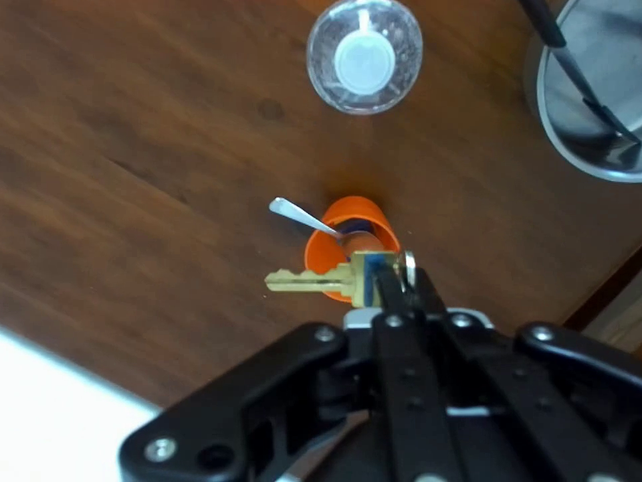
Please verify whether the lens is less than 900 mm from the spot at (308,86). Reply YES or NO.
YES

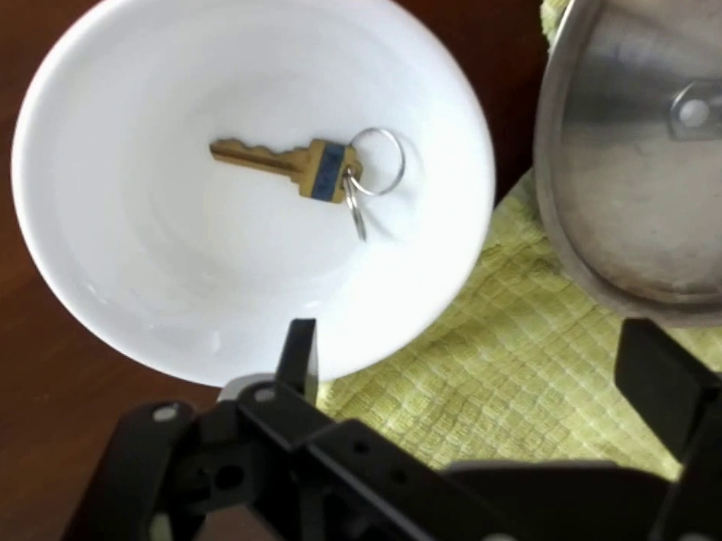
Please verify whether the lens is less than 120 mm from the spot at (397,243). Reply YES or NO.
NO

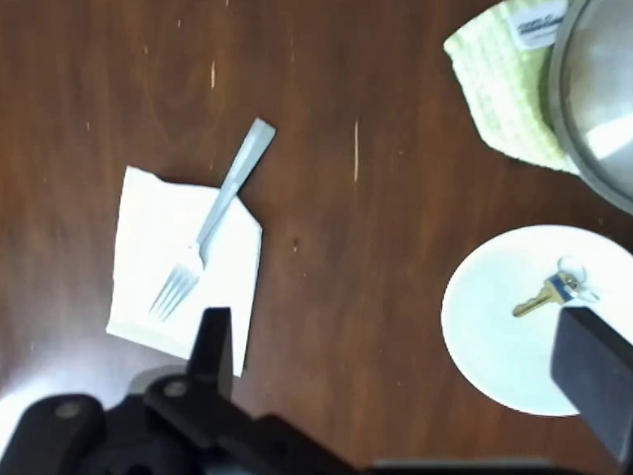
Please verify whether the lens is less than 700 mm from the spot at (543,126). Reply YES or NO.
YES

